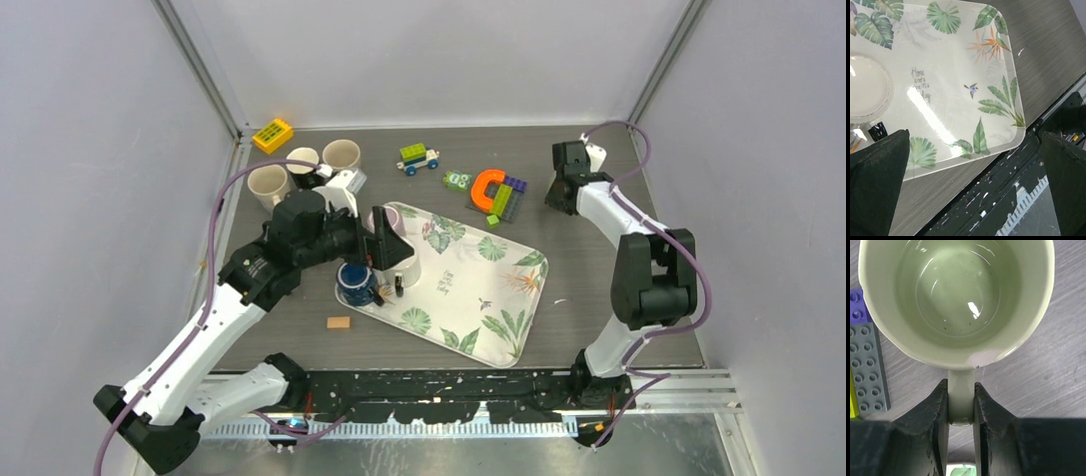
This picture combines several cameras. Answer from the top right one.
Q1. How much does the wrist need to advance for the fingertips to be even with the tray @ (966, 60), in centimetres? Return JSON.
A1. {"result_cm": 28.6}

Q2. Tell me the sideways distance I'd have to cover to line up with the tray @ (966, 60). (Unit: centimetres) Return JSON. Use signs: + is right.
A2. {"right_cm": -2.3}

